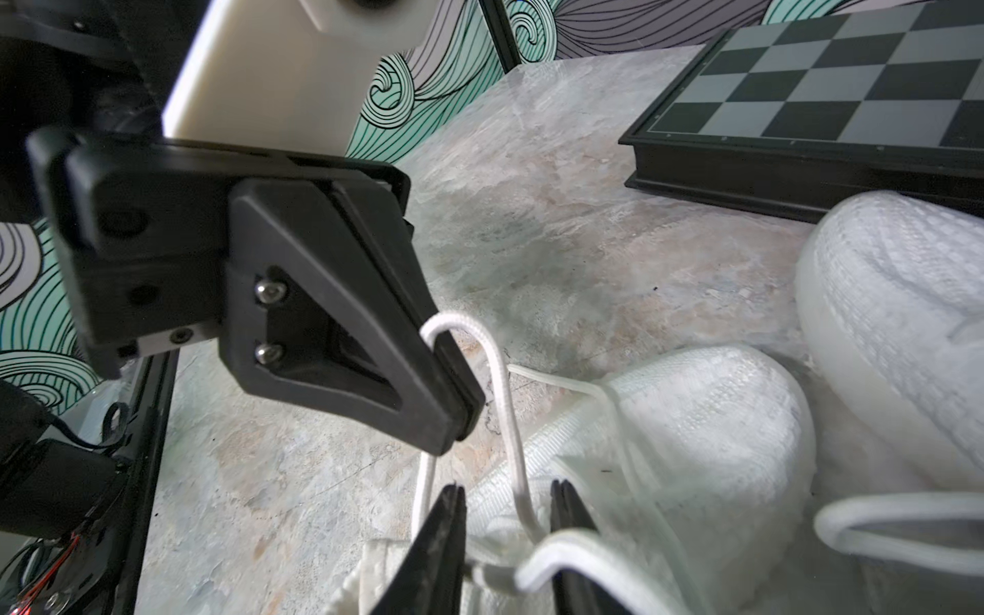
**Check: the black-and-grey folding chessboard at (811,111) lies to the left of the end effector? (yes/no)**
No.

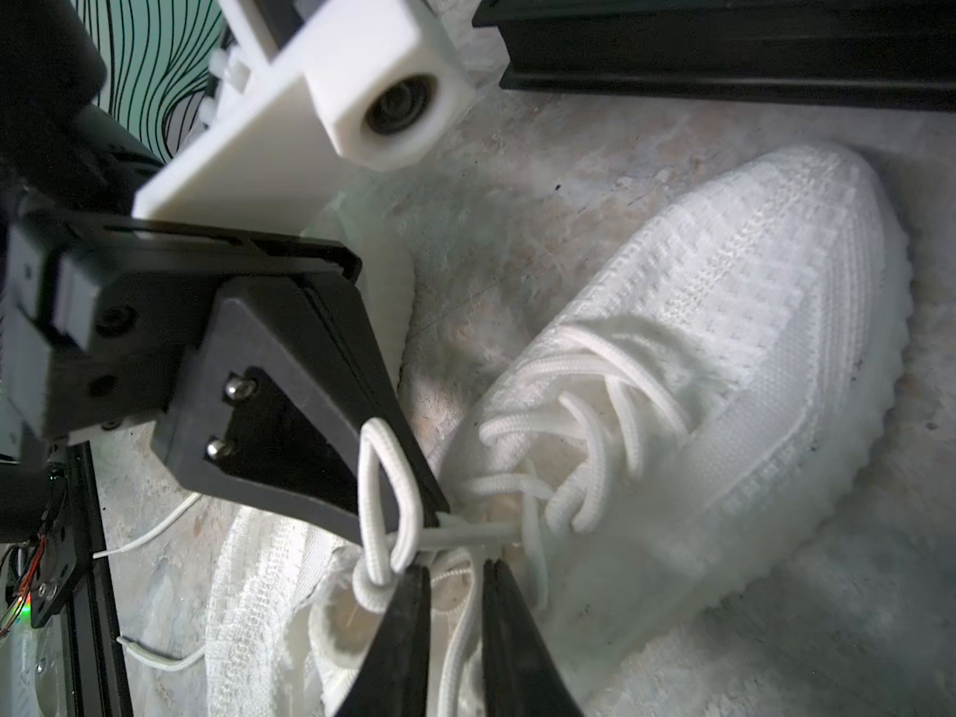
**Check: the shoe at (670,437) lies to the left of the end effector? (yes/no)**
No.

